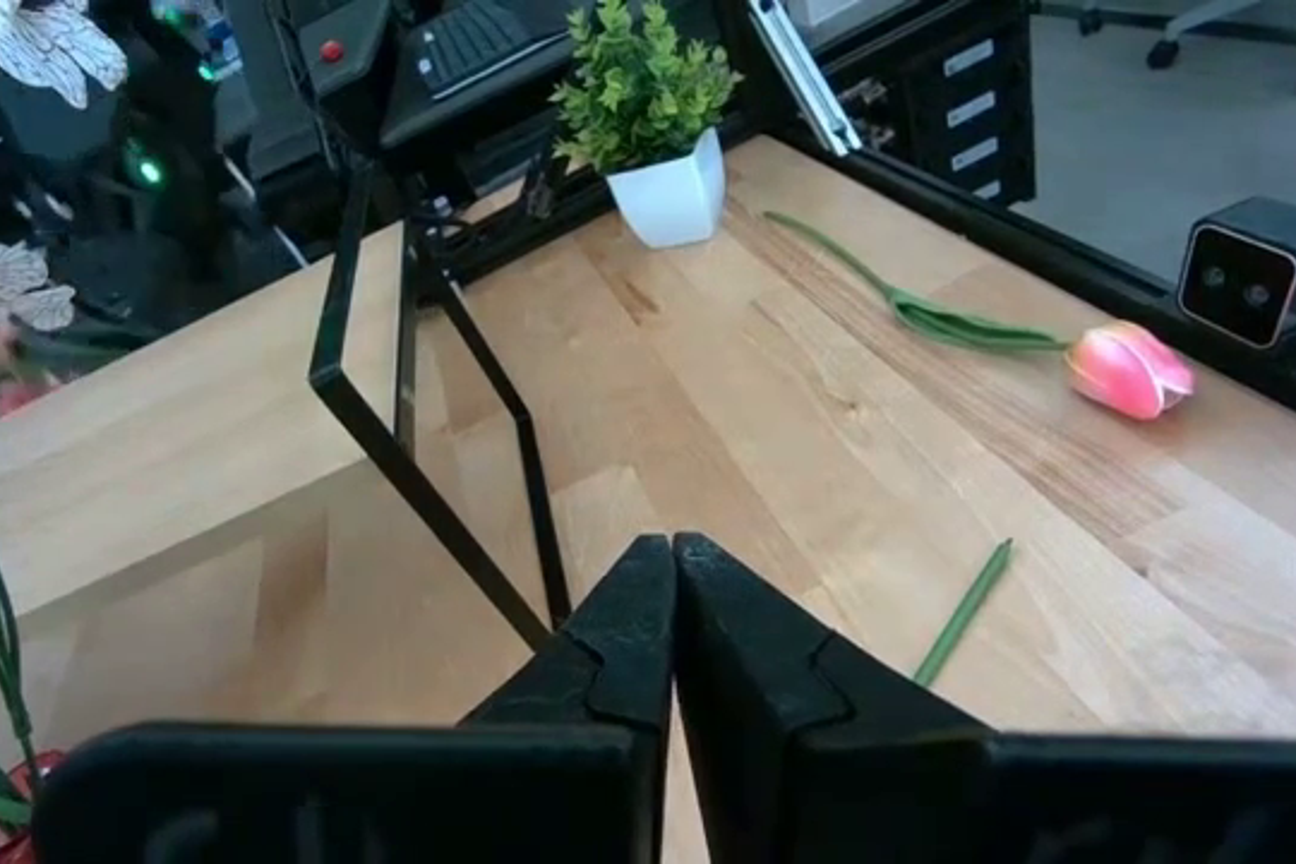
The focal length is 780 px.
Operator: The tulip located at (1131, 373) is how far from the green stem located at (987, 584)? Round it.
Robot: roughly 4 in
Operator: I'd like the distance from the camera to the tulip located at (1131, 373). Round it.
Robot: roughly 12 in
